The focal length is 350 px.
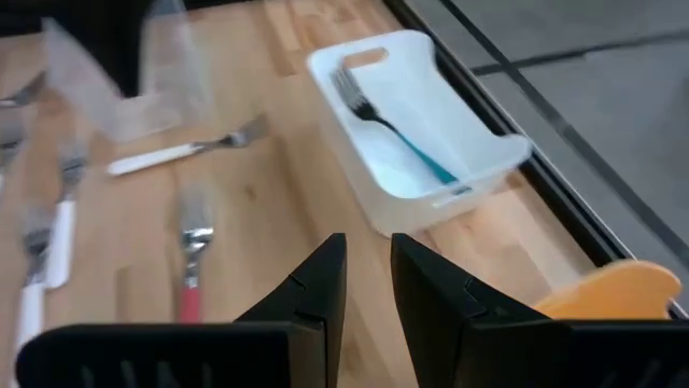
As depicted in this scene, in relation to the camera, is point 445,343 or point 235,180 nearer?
point 445,343

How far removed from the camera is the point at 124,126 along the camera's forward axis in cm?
39.4

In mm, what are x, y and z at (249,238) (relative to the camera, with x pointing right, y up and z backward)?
(-85, -44, -319)

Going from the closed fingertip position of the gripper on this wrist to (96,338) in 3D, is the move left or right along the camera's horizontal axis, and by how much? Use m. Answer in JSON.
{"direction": "left", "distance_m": 0.035}

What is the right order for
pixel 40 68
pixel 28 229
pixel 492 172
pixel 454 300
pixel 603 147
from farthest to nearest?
pixel 603 147
pixel 40 68
pixel 28 229
pixel 492 172
pixel 454 300

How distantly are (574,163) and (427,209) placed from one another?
1538mm

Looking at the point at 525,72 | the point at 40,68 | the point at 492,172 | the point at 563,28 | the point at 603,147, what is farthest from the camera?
the point at 563,28

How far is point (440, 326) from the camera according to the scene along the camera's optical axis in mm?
67

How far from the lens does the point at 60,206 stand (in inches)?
12.86

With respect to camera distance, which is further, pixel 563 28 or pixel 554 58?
pixel 563 28

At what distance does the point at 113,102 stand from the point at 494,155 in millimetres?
428

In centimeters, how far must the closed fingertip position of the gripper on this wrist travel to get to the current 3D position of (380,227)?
20.9

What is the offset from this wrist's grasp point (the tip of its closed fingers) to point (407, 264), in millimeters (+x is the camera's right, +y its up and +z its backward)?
(5, 0, 24)

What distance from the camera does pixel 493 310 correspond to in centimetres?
6.0

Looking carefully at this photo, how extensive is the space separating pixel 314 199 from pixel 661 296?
0.906 ft

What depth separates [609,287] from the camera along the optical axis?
9.70 inches

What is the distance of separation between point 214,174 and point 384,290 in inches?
8.10

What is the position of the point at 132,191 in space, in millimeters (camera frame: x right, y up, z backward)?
(-208, -1, -344)

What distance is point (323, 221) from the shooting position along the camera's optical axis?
33.2 centimetres

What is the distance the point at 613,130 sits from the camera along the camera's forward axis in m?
1.618

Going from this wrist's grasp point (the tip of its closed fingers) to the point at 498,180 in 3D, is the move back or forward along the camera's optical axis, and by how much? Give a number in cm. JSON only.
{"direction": "forward", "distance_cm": 18.9}

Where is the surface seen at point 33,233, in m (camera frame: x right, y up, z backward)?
(-0.280, -0.039, -0.313)

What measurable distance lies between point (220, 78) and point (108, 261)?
256mm

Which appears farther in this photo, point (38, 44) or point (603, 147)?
point (603, 147)

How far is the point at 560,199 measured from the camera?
13.24 inches

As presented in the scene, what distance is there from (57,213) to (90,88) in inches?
6.49

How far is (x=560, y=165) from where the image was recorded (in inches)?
58.67
